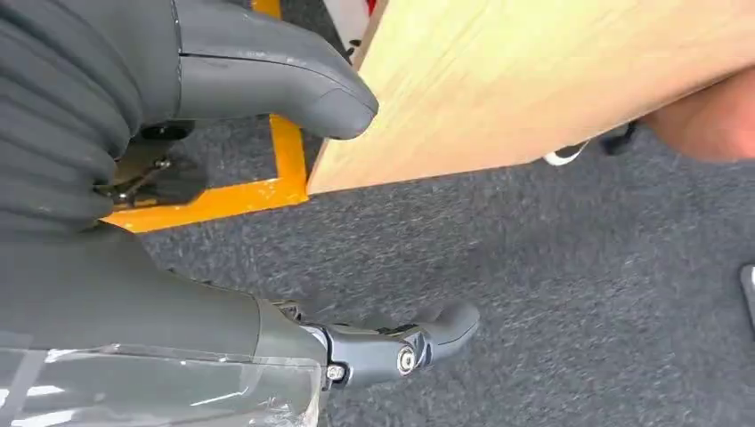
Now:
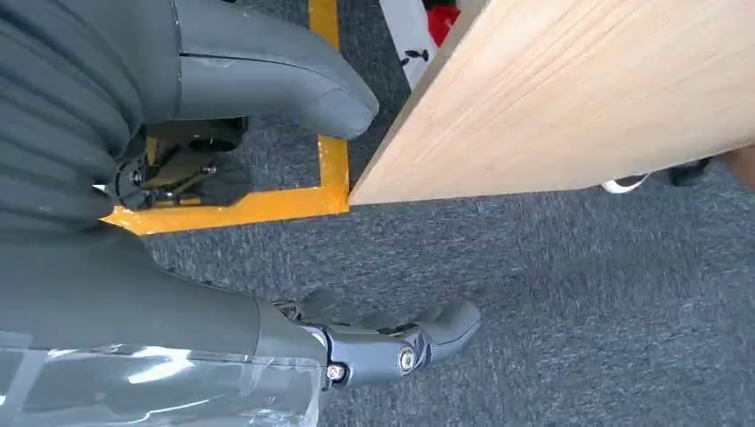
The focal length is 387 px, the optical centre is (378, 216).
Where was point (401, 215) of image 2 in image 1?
[360, 200]
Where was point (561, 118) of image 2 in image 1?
[491, 86]
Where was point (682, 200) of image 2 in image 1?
[616, 167]
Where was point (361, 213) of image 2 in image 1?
[320, 201]
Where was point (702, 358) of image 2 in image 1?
[644, 309]
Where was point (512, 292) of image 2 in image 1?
[471, 264]
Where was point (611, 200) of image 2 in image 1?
[554, 172]
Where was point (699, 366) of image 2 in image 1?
[642, 315]
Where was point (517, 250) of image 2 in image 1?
[473, 225]
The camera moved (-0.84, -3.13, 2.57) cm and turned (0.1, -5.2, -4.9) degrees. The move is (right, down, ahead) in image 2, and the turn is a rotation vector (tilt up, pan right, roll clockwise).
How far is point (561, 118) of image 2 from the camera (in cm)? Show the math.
Same point in image 1: (491, 86)
Lens distortion: small
With the camera's turn undone = (491, 86) rotated by (-0.1, 5.2, 4.9) degrees = (541, 94)
Disparity in y = 94 − 118 = -24 px
Pixels from centre = 94 − 216 = -122 px
Depth = (focal length × move down − pixels from centre × move ahead) / disparity = (387 × (-3.13) − (-122) × 2.57) / (-24) = (-1211.31 − (-313.54)) / (-24) = -897.77 / (-24) = 37.4 cm
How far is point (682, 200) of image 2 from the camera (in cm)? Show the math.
Same point in image 1: (616, 167)
Lens distortion: small
With the camera's turn undone = (616, 167) rotated by (-0.1, 5.2, 4.9) degrees = (671, 188)
Disparity in y = 188 − 200 = -12 px
Pixels from centre = 188 − 216 = -28 px
Depth = (focal length × move down − pixels from centre × move ahead) / disparity = (387 × (-3.13) − (-28) × 2.57) / (-12) = (-1211.31 − (-71.96)) / (-12) = -1139.35 / (-12) = 94.9 cm
